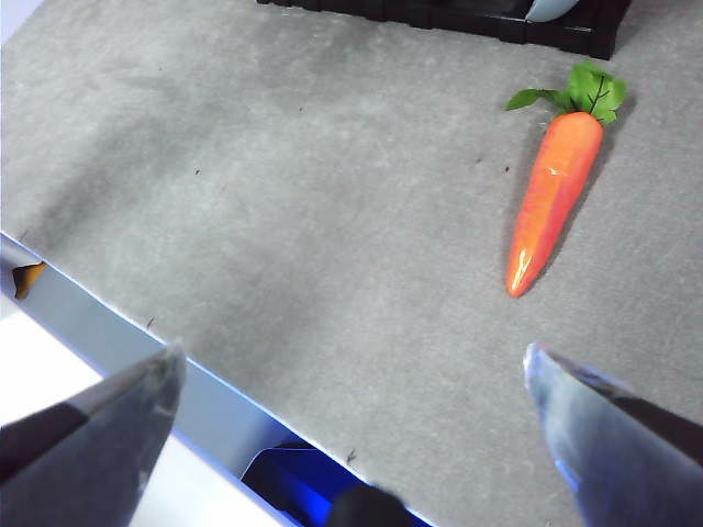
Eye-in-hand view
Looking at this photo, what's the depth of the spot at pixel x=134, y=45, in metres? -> ~0.627 m
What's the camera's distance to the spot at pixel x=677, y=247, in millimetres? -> ~331 mm
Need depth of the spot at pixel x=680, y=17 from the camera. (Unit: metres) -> ~0.405 m
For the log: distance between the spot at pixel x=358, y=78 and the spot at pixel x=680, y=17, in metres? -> ~0.277 m
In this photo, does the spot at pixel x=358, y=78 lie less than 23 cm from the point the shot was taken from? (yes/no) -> no
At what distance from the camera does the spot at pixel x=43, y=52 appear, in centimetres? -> ~69.0 cm
